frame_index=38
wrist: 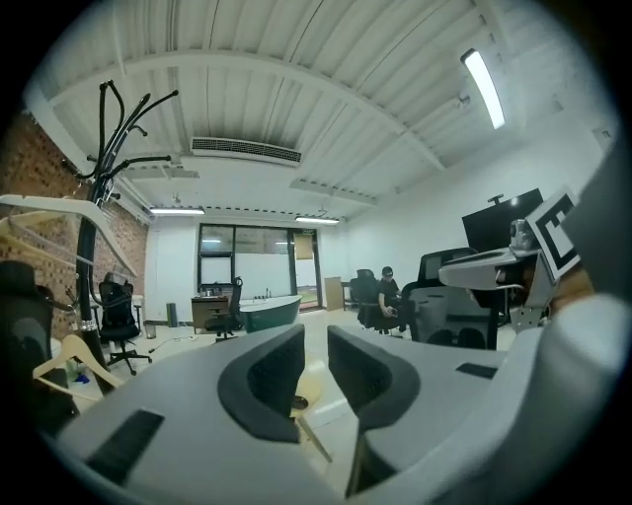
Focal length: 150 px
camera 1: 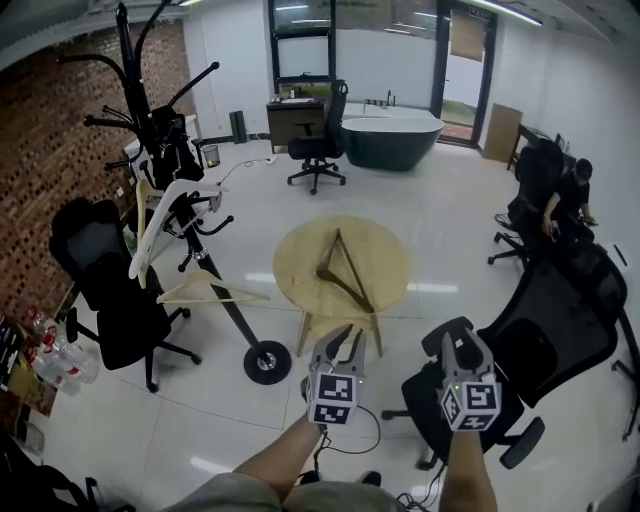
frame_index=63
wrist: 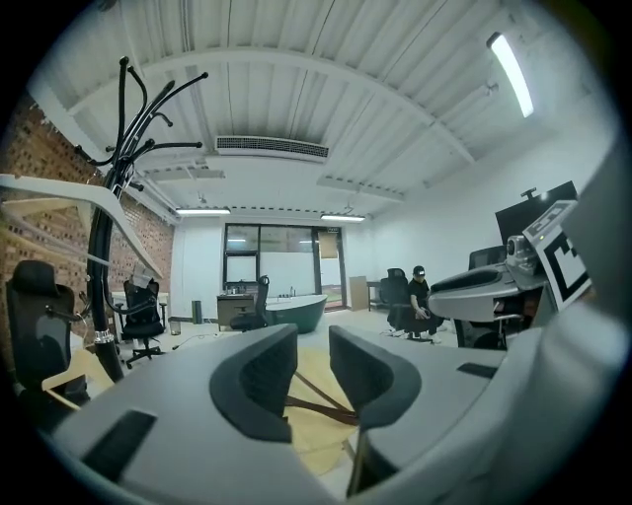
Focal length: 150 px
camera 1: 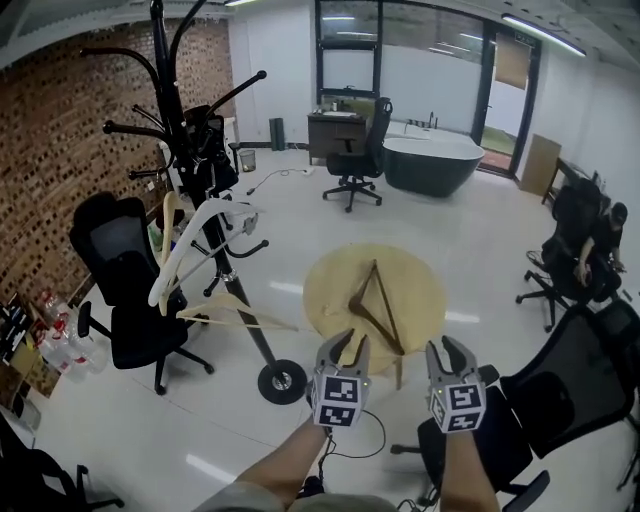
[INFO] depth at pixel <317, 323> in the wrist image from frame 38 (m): 3.88
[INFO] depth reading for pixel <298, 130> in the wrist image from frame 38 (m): 2.00
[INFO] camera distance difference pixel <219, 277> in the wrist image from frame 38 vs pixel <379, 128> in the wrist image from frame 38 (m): 2.23
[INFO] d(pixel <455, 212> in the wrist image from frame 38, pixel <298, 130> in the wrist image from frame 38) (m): 3.48
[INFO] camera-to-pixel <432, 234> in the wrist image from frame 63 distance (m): 3.30
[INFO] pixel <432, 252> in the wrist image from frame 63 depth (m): 3.30
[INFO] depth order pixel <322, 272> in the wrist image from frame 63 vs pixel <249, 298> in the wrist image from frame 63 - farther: pixel <322, 272> in the wrist image from frame 63
